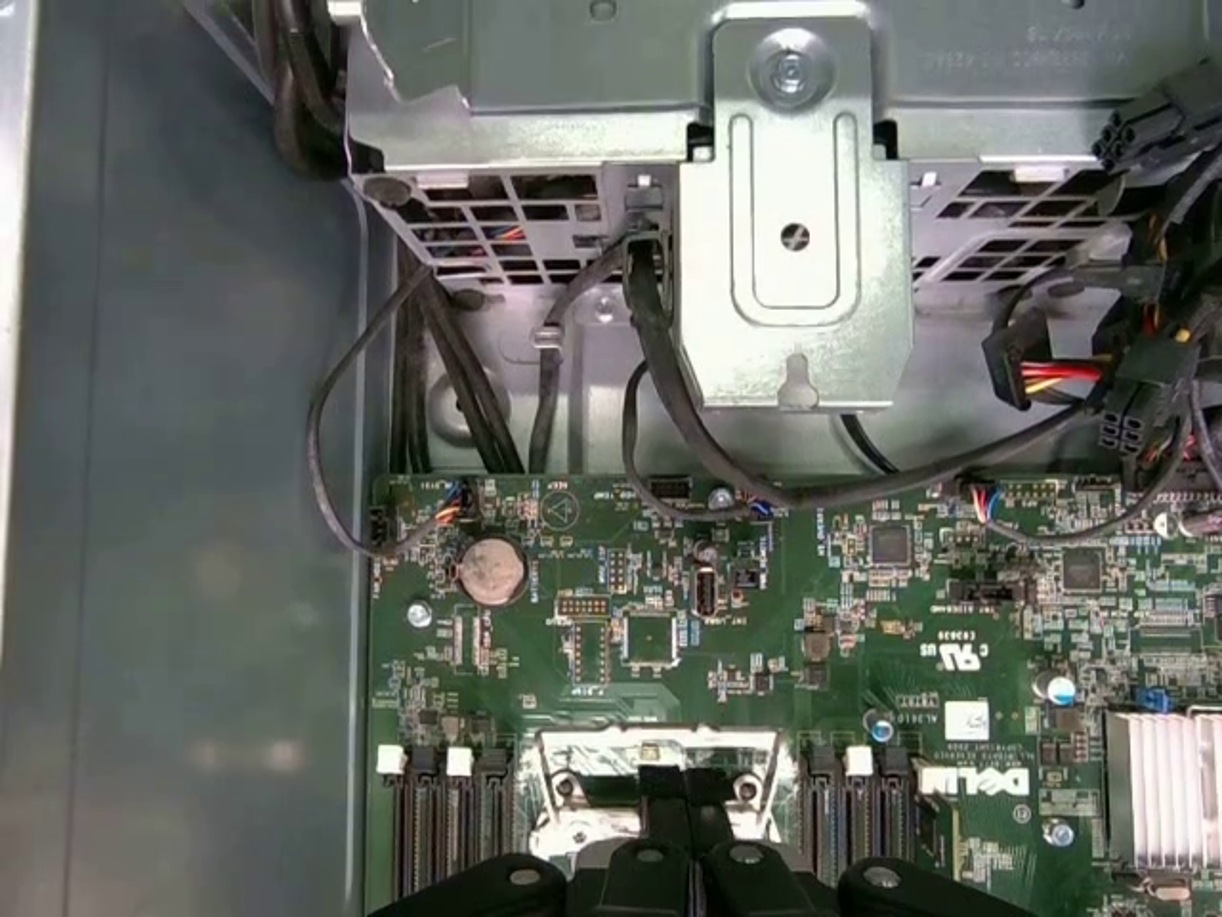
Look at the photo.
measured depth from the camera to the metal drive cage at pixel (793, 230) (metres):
0.159
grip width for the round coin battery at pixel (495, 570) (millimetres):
22
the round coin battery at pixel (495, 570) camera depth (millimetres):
231
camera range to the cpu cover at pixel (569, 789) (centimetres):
22.9
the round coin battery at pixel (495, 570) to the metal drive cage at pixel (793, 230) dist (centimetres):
13.2
